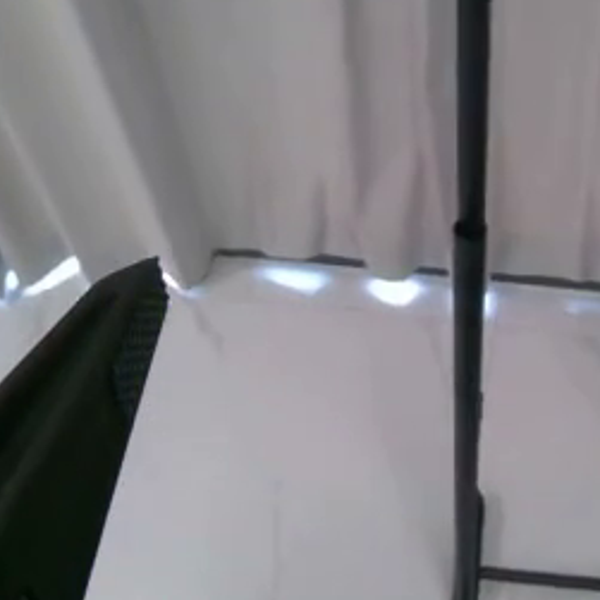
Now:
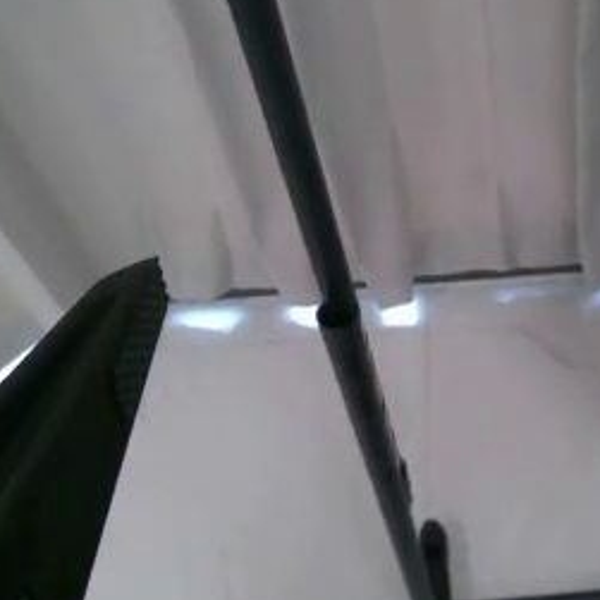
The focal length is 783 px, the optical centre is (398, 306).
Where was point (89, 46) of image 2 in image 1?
[250, 8]
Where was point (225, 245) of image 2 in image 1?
[324, 211]
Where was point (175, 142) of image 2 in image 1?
[304, 107]
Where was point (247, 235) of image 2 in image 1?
[347, 206]
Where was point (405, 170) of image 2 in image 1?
[504, 170]
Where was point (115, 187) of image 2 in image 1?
[240, 140]
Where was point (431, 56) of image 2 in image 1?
[551, 67]
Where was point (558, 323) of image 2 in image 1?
out of view
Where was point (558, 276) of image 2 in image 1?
out of view
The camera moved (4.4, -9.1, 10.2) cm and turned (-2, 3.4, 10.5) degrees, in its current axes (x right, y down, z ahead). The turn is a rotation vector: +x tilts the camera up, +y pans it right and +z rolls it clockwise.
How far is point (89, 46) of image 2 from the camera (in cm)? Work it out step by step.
Match in image 1: (250, 8)
Lens distortion: small
Corrected for the turn = (250, 8) rotated by (2, -3.4, -10.5) degrees = (143, 9)
Parallax in x = 143 − 89 = 54 px
Pixels from centre = 143 − 398 = -255 px
Depth = (focal length × move right − pixels from centre × move ahead) / parallax = (783 × 4.4 − (-255) × 10.2) / 54 = (3445.2 − (-2601)) / 54 = 6046.2 / 54 = 112.0 cm
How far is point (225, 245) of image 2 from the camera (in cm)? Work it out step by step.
Match in image 1: (324, 211)
Lens distortion: small
Corrected for the turn = (324, 211) rotated by (2, -3.4, -10.5) degrees = (258, 202)
Parallax in y = 202 − 245 = -43 px
Pixels from centre = 202 − 306 = -104 px
Depth = (focal length × move down − pixels from centre × move ahead) / parallax = (783 × (-9.1) − (-104) × 10.2) / (-43) = (-7125.3 − (-1060.8)) / (-43) = -6064.5 / (-43) = 141.0 cm
